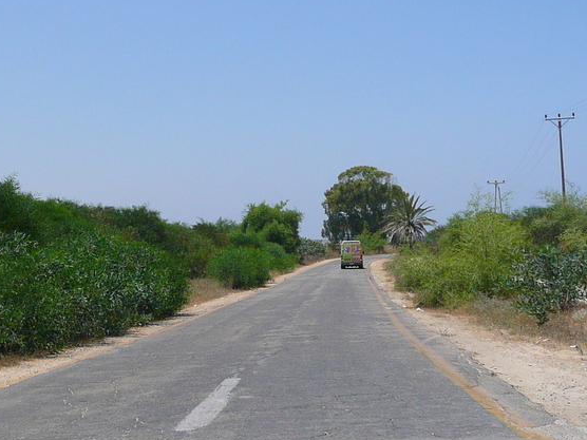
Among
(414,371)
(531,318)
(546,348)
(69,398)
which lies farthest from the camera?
(531,318)

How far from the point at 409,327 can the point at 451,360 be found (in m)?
6.57

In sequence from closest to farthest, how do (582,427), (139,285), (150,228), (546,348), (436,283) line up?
1. (582,427)
2. (546,348)
3. (139,285)
4. (436,283)
5. (150,228)

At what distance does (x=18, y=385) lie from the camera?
1129 cm

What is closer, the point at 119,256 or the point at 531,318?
the point at 531,318

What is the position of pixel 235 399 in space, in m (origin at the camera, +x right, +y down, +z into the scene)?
(-0.67, 2.05, 9.56)

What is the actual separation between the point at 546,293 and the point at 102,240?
40.8ft

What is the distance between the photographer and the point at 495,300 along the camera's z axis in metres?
23.8

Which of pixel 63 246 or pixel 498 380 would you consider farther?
pixel 63 246

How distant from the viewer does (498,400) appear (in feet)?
31.9

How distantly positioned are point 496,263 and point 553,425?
57.3 ft

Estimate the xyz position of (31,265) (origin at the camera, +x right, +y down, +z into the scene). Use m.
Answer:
(-5.49, 0.96, 16.87)

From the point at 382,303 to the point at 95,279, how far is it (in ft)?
43.5

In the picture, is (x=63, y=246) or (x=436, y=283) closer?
(x=63, y=246)

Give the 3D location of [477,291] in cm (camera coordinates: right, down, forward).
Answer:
(541, 211, 2551)

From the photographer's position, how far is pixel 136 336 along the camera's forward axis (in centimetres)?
2010

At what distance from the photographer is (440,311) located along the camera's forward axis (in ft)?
87.7

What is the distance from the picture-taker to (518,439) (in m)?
7.58

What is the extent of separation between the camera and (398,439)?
24.5ft

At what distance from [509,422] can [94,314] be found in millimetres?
12493

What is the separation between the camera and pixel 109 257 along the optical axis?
75.4 ft

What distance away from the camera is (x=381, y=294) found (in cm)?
3609

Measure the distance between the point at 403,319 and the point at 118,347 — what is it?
29.4 ft
